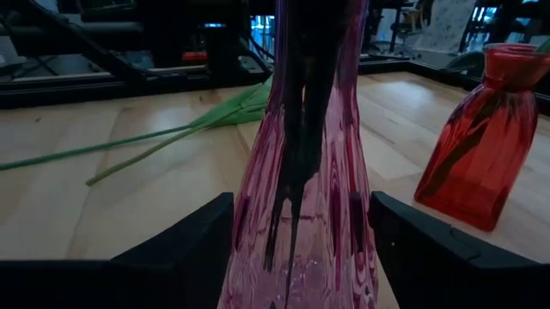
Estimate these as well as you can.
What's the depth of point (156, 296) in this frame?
Approx. 51 millimetres
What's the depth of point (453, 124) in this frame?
Approx. 180 millimetres
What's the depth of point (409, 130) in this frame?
Approx. 317 millimetres
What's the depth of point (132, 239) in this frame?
Approx. 173 millimetres
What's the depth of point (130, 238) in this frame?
Approx. 174 millimetres
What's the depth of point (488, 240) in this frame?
Approx. 174 millimetres
